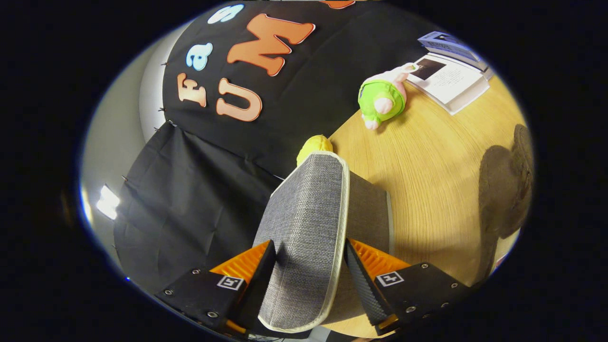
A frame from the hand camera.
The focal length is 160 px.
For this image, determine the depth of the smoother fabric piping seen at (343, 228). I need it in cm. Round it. 14 cm.
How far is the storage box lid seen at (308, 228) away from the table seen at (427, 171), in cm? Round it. 23 cm.
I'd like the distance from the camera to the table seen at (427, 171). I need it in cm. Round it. 21 cm.
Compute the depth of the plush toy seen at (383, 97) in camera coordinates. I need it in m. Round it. 0.25 m.
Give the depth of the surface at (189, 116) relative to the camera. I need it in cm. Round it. 84 cm.
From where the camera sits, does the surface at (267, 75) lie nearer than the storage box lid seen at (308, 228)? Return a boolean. False
